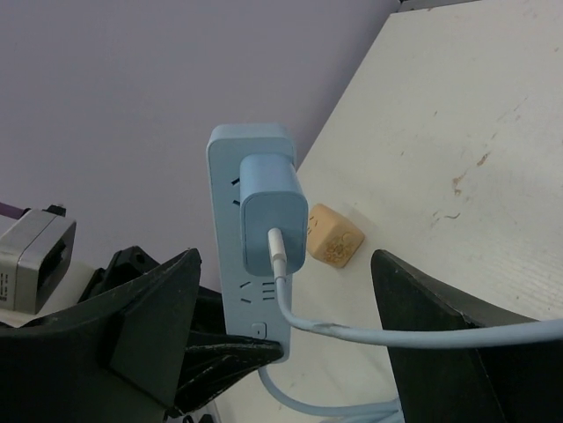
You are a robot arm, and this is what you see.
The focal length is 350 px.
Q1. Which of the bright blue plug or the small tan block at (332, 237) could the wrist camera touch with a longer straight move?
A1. the small tan block

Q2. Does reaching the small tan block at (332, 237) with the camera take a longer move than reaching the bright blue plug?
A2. yes

